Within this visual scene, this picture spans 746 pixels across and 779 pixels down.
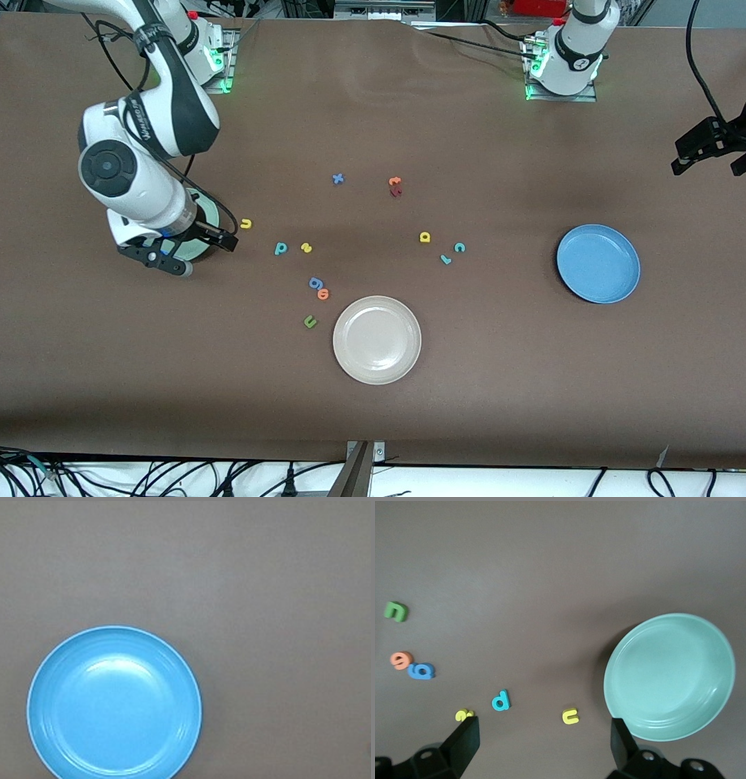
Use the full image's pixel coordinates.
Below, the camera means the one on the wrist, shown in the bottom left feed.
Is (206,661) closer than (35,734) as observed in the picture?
No

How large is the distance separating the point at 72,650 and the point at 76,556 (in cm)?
11.2

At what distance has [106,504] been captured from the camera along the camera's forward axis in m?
0.604

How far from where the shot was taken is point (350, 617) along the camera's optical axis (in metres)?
0.618

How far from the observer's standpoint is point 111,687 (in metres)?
0.587

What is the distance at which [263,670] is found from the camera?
0.607 metres

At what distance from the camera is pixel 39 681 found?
0.567 meters

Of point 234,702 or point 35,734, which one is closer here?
point 35,734

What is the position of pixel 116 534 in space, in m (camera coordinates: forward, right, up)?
(0.603, -0.081, 0.123)

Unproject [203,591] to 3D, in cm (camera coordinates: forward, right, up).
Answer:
(60.7, 2.1, 5.6)

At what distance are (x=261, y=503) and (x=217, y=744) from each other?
0.961ft

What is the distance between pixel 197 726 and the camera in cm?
57.2

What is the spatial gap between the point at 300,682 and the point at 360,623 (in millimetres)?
102

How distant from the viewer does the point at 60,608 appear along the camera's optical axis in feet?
1.951

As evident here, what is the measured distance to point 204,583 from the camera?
1.994 ft

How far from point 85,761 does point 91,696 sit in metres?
0.077

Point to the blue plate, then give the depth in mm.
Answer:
(116, 710), 585 mm
